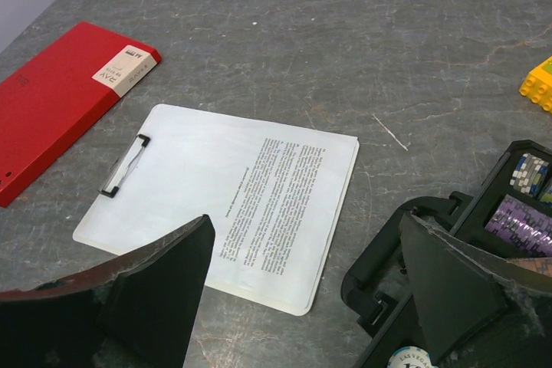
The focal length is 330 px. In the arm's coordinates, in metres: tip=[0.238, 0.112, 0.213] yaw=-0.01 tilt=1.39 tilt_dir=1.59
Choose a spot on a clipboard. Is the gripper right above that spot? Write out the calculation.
Clipboard: at (181, 174)
Going straight down, the gripper lands at: (336, 300)
Gap right in the image: about -0.194 m
Gap up in the image: about 0.158 m
Image right, in the arm's axes = (cos(yaw), sin(yaw)) = (cos(-0.01), sin(-0.01)) = (1.000, -0.010)
Image up, in the arm's axes = (-sin(yaw), cos(yaw)) = (0.010, 1.000)
Move = gap right * image right + gap up * image up = -0.194 * (1.000, -0.010) + 0.158 * (0.010, 1.000) = (-0.192, 0.160) m
Goal = tip + move = (0.238, 0.112) + (-0.192, 0.160) = (0.046, 0.272) m
Length of the move = sqrt((-0.192)^2 + 0.160^2) = 0.250 m
Lined up (within 0.02 m)? 0.250 >= 0.02, so no
